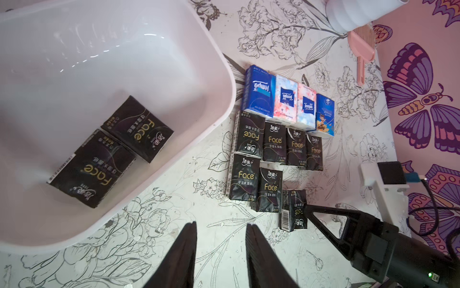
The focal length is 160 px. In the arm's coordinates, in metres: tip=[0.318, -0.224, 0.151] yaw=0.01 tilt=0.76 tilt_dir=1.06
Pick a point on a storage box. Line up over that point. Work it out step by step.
Storage box: pixel (174, 49)
Where the gripper would land: (179, 198)
Error right in the picture: about -0.017 m
Error up in the picture: about 0.198 m
Picture right, in the arm's axes = (cos(yaw), sin(yaw)) = (cos(0.01), sin(0.01)) = (1.000, 0.010)
Picture up, in the arm's axes = (-sin(yaw), cos(yaw)) = (-0.010, 1.000)
Move = error right * picture right + error up * picture up = -0.017 * (1.000, 0.010) + 0.198 * (-0.010, 1.000) = (-0.019, 0.198) m
Target = tip + move = (0.318, -0.224) + (-0.019, 0.198) = (0.299, -0.026) m
Length of the move = sqrt((-0.019)^2 + 0.198^2) = 0.199 m
Lined up before moving (within 0.02 m)? 0.199 >= 0.02, so no
